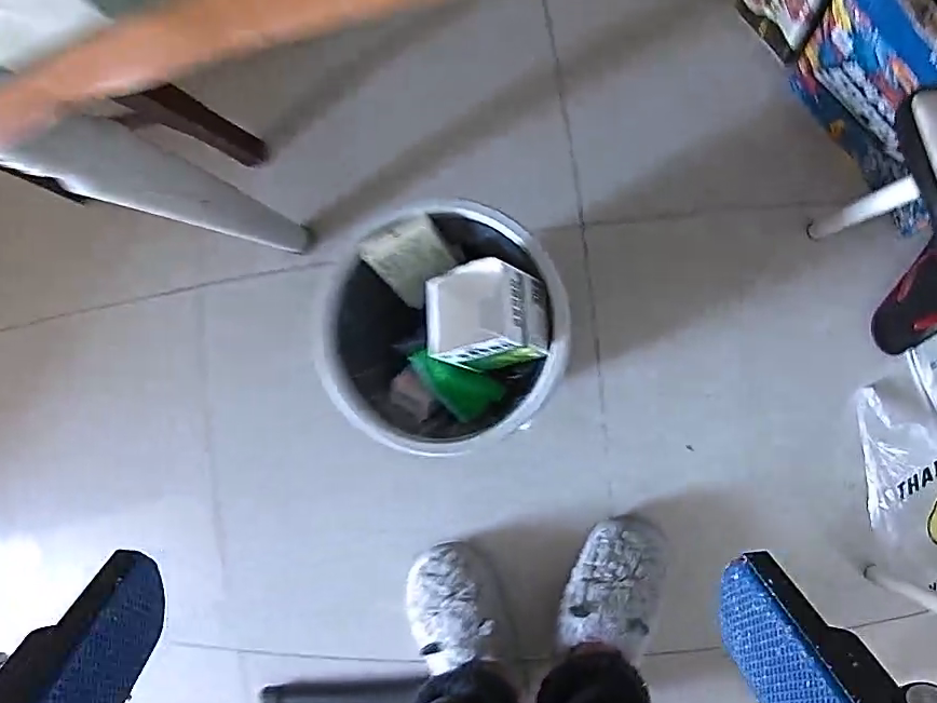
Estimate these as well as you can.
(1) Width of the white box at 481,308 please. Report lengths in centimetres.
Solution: ~11.2 centimetres
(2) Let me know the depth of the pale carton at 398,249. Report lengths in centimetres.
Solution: ~66.6 centimetres
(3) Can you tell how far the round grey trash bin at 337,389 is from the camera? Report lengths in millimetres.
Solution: ~667 millimetres
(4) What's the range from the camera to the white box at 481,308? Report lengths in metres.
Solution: ~0.609 metres
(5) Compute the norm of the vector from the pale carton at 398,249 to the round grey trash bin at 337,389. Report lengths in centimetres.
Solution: ~15.4 centimetres
